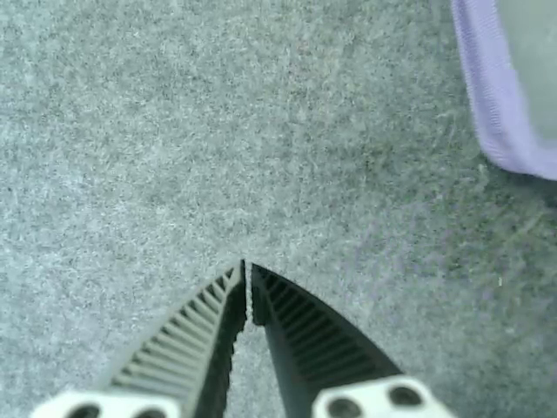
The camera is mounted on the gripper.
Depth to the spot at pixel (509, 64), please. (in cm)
~17.5 cm
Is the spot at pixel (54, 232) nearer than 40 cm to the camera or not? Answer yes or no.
yes
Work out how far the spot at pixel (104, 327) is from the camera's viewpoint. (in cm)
~21.2 cm
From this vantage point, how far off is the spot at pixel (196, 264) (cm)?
~20.2 cm
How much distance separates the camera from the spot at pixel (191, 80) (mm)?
~193 mm
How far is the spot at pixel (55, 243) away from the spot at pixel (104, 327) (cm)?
~5.2 cm
